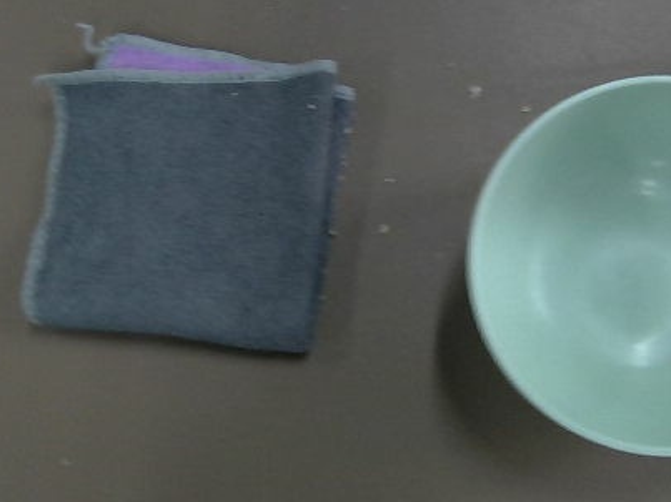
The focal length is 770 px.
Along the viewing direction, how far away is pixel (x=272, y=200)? Approximately 33.2 centimeters
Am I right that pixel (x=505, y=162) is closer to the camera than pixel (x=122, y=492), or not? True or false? True
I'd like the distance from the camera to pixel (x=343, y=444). Approximately 32.1 centimeters
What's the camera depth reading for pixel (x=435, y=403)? Approximately 31.8 centimeters
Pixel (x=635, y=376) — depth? Approximately 29.5 centimeters
